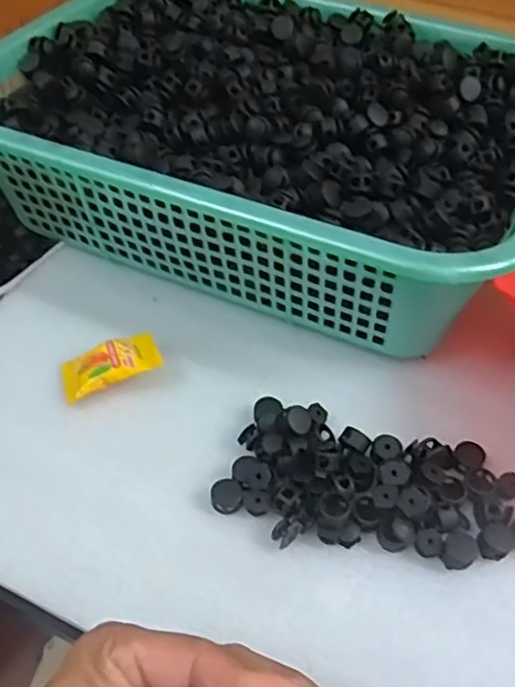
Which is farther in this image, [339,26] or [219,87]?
[339,26]

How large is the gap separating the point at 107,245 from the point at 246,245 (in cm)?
12.1

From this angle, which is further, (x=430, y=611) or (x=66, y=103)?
(x=66, y=103)

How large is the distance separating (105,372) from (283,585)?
16.1 centimetres

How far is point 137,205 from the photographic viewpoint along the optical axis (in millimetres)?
404

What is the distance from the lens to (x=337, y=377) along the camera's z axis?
40.5 cm

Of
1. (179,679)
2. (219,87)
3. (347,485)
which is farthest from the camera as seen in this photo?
(219,87)

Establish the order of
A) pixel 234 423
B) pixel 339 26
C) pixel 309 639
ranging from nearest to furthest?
pixel 309 639
pixel 234 423
pixel 339 26

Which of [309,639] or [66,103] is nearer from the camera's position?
[309,639]

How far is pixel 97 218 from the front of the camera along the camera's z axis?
1.440ft

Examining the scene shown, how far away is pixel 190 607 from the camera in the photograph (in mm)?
305

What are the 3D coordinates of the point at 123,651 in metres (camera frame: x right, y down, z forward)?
(-0.049, 0.113, 0.229)

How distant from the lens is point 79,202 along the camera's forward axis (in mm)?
433

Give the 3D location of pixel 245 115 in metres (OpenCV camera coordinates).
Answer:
(-0.008, -0.151, 0.457)

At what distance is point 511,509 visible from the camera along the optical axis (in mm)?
331

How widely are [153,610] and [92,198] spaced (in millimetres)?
255

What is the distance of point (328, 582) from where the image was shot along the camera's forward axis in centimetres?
31.4

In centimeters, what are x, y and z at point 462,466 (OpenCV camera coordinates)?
(11.2, 6.8, 35.2)

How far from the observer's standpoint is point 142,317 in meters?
0.44

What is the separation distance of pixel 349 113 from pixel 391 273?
0.16 metres

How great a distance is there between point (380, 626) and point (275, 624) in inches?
1.97

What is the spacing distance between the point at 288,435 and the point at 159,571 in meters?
0.10

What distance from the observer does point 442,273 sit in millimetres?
323
